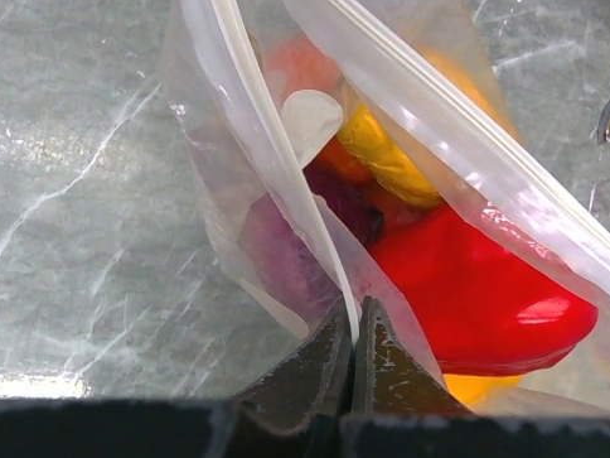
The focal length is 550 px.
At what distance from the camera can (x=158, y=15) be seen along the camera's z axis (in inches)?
11.58

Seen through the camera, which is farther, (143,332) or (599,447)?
(143,332)

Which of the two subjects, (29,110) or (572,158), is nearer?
(29,110)

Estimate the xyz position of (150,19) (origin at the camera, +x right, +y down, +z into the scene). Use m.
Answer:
(-0.077, -0.106, 0.293)

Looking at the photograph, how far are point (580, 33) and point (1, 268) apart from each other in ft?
1.285

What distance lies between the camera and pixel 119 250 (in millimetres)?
292

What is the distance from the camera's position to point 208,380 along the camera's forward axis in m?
0.306

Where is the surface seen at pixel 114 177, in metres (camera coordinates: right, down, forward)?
(-0.094, -0.026, 0.290)

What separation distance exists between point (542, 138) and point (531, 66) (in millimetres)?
51

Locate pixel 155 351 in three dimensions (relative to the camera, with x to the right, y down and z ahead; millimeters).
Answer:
(-77, 64, 298)

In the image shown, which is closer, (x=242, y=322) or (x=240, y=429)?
(x=240, y=429)

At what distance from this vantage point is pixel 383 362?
9.5 cm

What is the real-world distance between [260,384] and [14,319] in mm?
232

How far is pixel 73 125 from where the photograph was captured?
0.285 m

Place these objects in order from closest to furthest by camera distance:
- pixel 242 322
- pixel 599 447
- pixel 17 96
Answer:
pixel 599 447 < pixel 17 96 < pixel 242 322

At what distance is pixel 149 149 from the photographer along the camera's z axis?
29.5cm

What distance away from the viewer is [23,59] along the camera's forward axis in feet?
0.911

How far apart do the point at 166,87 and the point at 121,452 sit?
27.5cm

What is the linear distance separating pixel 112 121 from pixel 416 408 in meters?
0.254

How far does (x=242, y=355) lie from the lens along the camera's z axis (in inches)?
12.25

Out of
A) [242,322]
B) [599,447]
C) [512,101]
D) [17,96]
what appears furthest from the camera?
[512,101]

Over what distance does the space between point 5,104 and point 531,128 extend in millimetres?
310

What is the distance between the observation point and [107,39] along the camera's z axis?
0.288 m
